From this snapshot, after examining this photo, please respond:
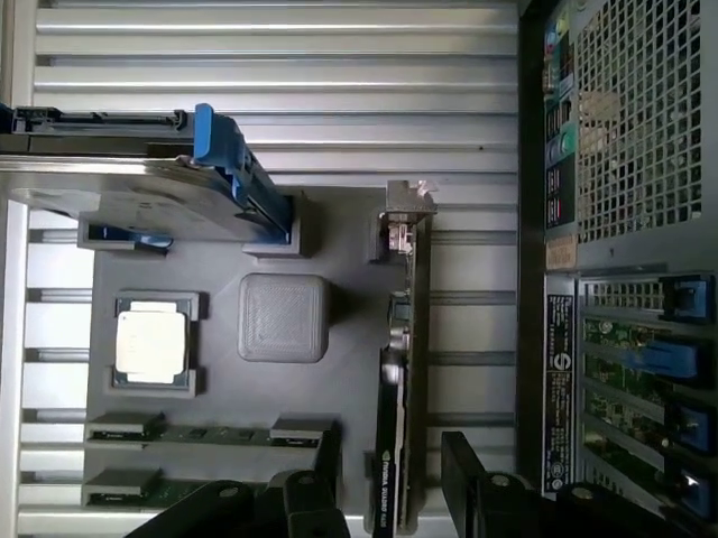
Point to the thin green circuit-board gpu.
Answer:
(416, 337)

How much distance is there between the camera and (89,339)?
0.284 meters

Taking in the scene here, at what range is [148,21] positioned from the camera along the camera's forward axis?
30.0cm

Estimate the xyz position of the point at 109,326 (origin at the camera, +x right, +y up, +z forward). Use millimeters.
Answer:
(-160, -34, 282)

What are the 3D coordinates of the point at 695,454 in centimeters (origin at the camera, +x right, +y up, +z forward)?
(10.9, -5.8, 14.1)

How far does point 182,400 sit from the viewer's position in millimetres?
280

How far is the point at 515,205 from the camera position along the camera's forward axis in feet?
0.957

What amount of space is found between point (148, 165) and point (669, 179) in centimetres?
18.1

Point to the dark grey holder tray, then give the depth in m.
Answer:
[348,280], 0.285 m

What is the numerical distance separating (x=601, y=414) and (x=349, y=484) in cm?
15.5

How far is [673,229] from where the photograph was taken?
0.512ft

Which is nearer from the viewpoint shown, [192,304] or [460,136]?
[192,304]

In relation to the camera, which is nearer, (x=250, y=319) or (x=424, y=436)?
(x=250, y=319)

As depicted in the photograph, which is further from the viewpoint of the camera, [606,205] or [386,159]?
[386,159]

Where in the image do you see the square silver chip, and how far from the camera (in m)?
(152, 342), 0.268 m

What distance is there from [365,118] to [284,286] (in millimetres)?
190

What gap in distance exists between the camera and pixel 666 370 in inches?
5.88

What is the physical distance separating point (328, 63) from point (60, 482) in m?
0.332

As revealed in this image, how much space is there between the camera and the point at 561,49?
24.9 centimetres

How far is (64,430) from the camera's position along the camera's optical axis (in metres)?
0.289
